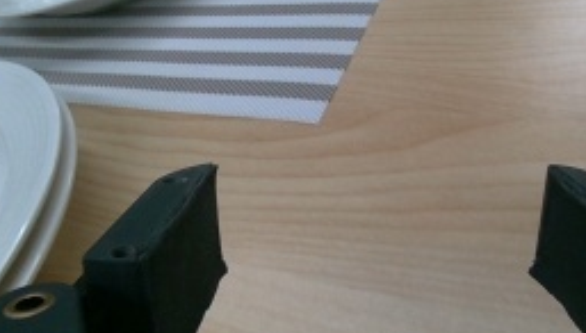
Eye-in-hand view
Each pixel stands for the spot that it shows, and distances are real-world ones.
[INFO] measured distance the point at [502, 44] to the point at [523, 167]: 73 mm
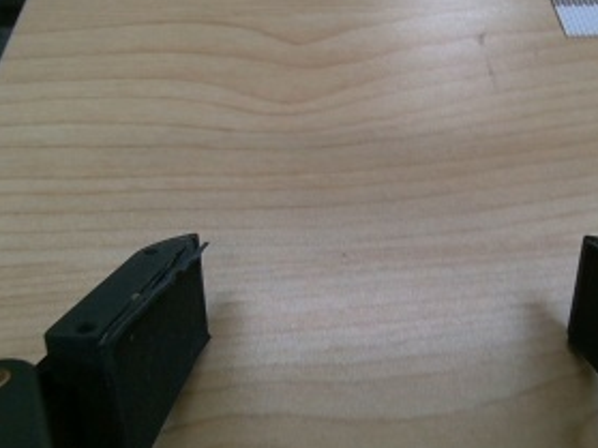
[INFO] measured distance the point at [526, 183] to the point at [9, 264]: 129 mm
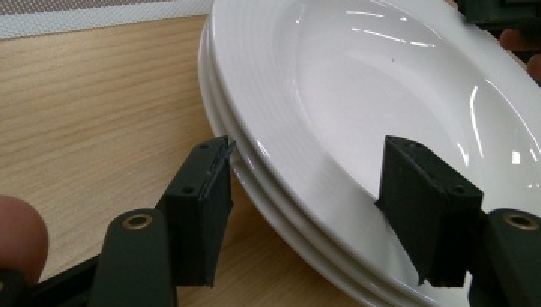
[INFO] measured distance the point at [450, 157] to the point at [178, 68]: 158 mm
